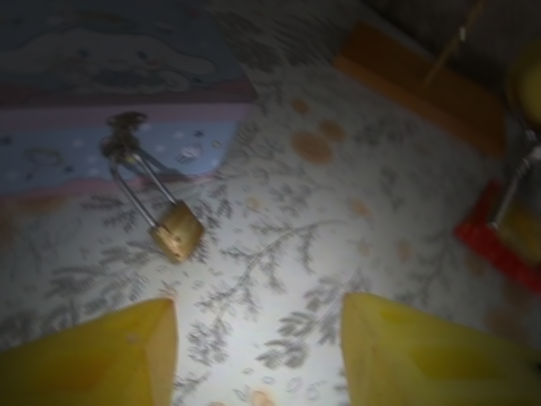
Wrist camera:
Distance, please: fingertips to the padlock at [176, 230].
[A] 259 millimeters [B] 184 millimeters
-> [B] 184 millimeters
